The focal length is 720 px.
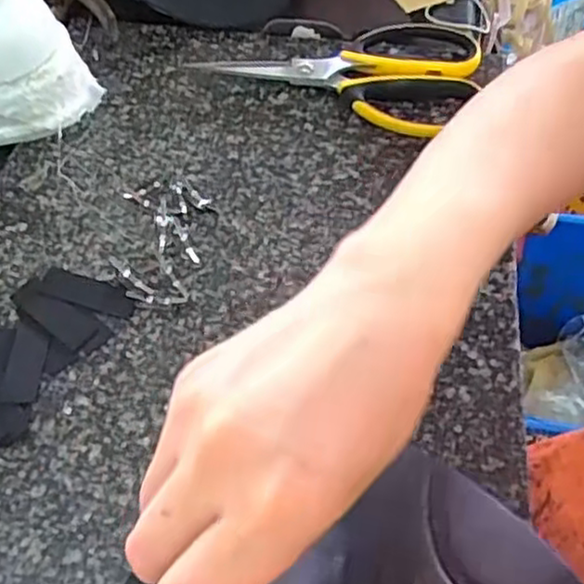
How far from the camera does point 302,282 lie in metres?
0.436

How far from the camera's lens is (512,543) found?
1.024 ft

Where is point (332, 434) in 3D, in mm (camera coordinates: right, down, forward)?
(12, 41, 215)

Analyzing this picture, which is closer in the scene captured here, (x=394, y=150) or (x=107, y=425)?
(x=107, y=425)

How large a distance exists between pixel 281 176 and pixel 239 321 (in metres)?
0.111

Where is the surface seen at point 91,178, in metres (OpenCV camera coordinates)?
(-0.136, -0.078, 0.479)

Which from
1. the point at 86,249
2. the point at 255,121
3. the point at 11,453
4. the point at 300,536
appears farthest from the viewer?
the point at 255,121

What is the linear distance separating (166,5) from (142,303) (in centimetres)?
25.9

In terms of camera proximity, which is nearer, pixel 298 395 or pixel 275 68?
pixel 298 395

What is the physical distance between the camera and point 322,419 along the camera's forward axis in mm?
215

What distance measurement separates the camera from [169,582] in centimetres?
21.3

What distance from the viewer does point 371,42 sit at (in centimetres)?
53.6

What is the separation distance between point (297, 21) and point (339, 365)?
0.392 metres

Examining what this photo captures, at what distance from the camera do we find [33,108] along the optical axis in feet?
1.572

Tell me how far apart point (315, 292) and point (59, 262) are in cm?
24.8

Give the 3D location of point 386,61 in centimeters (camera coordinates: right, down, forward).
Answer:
(6.9, -16.9, 51.3)

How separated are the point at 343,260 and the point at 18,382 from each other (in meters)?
0.234

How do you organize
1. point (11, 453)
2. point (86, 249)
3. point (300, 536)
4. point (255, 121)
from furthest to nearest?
point (255, 121)
point (86, 249)
point (11, 453)
point (300, 536)

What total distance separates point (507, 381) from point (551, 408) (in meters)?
0.614

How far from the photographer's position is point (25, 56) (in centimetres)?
45.9

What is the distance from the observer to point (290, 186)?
47.2 cm

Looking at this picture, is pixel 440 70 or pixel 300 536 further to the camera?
pixel 440 70

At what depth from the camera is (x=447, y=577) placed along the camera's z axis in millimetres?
298
